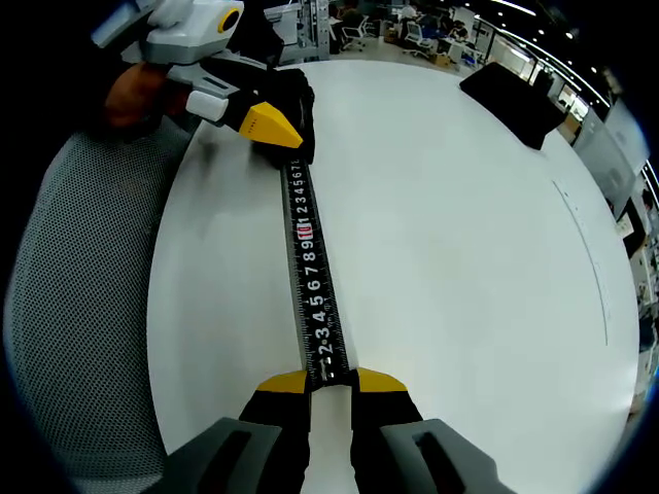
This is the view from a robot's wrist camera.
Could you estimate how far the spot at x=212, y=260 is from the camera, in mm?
153mm
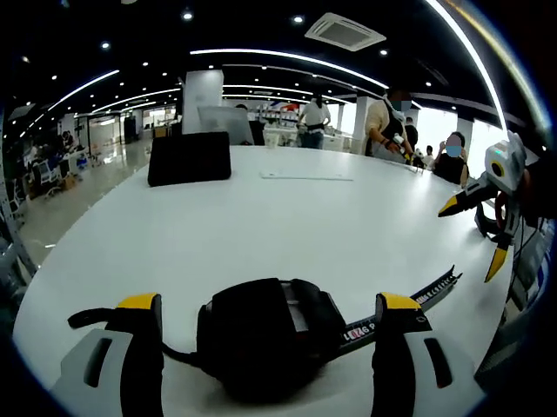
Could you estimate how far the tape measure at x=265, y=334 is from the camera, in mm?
63mm
